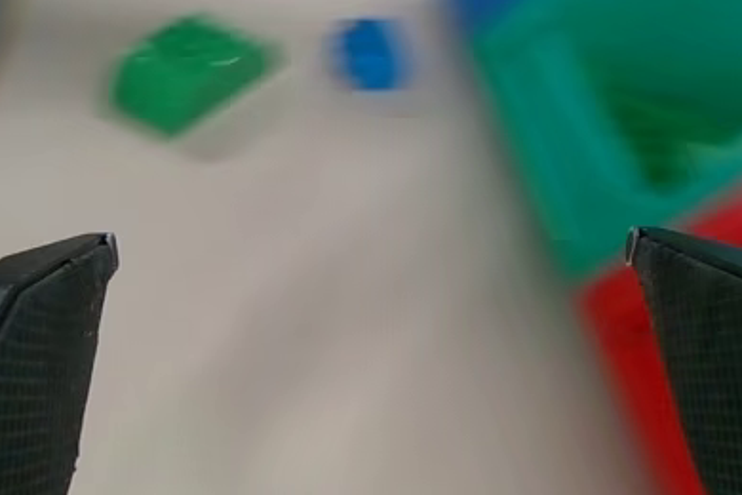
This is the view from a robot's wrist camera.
Edge to edge, the green block located at [193, 65] spans 1.4 in.
The physical width of the small blue block located at [371, 58] comes out to 1.0 in.
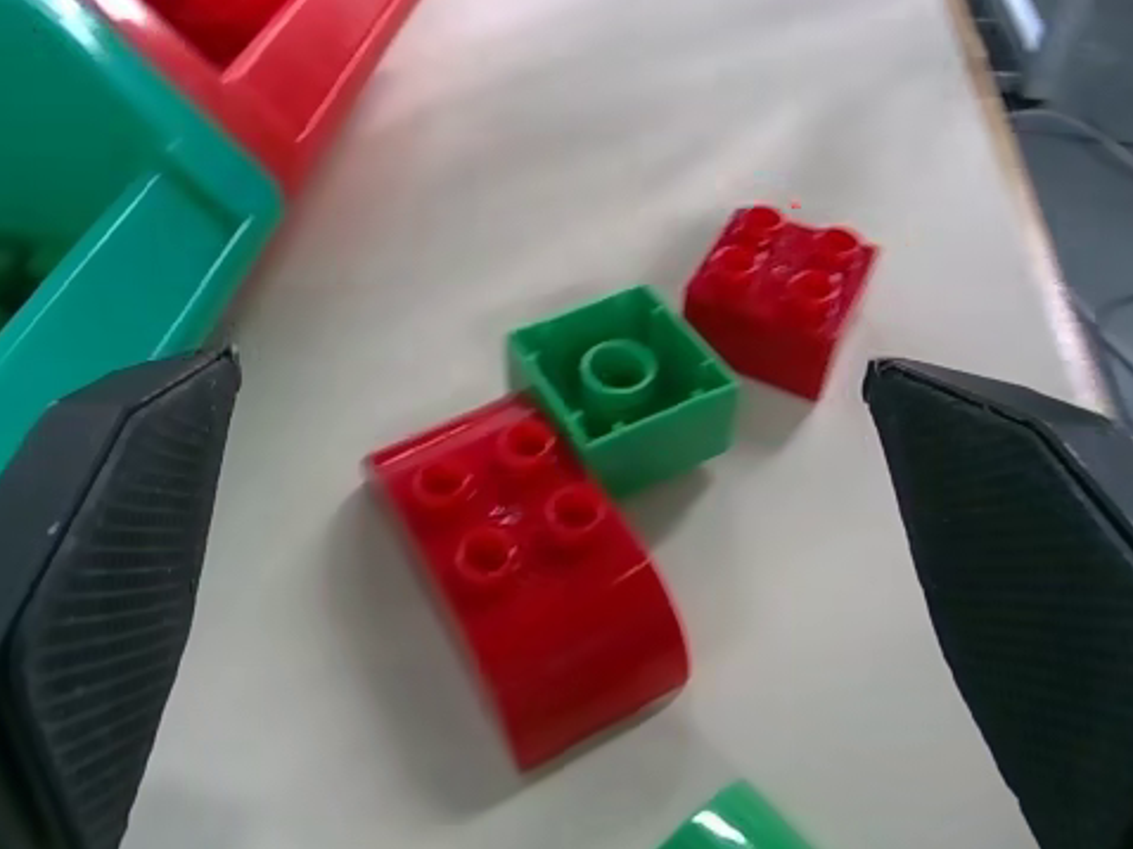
Edge to edge, the red block located at [553, 596] spans 1.2 in.
